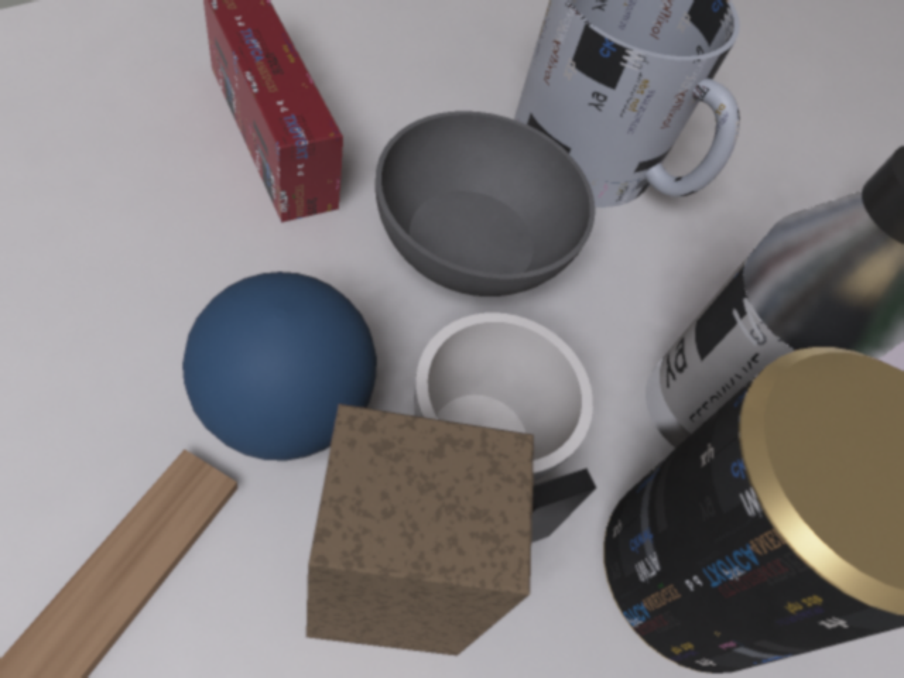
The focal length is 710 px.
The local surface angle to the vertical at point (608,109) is 1°.
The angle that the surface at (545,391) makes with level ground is 79°.
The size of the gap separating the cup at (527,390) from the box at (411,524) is 0.8 centimetres.
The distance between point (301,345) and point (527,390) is 10.0 centimetres.
